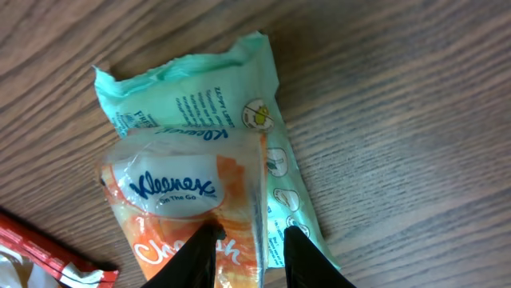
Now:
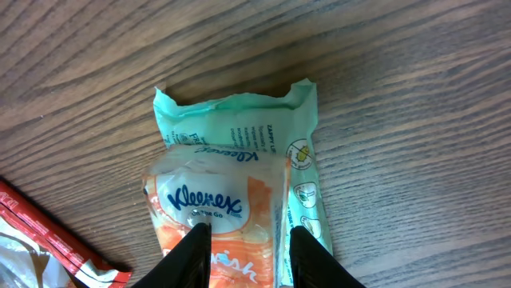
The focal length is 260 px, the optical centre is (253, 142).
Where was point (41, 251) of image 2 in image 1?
[23, 260]
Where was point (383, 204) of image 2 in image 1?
[367, 169]
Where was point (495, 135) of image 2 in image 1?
[484, 74]
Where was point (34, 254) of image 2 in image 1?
[17, 263]
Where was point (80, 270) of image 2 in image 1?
[62, 274]
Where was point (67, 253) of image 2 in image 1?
[45, 258]
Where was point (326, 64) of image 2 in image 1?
[281, 14]
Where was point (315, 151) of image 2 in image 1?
[284, 118]
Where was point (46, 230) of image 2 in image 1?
[19, 238]
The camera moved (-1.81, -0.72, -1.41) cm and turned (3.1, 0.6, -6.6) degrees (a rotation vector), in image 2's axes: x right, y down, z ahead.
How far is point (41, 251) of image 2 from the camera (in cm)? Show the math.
In image 1: (23, 260)
Lens distortion: small
With the camera's turn undone = (23, 260) rotated by (-3.1, -0.6, 6.6) degrees = (-1, 250)
Parallax in x = -1 - 41 = -42 px
Pixels from centre = -1 - 253 = -254 px
Depth = (focal length * move right - pixels from centre * move ahead) / parallax = (260 * (-1.81) - (-254) * (-1.41)) / (-42) = (-470.6 - 358.14) / (-42) = -828.74 / (-42) = 19.7 cm
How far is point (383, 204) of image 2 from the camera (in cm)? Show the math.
In image 1: (367, 169)
Lens distortion: small
With the camera's turn undone = (367, 169) rotated by (-3.1, -0.6, 6.6) degrees = (360, 196)
Parallax in x = 360 - 383 = -23 px
Pixels from centre = 360 - 253 = 107 px
Depth = (focal length * move right - pixels from centre * move ahead) / parallax = (260 * (-1.81) - 107 * (-1.41)) / (-23) = (-470.6 - (-150.87)) / (-23) = -319.73 / (-23) = 13.9 cm
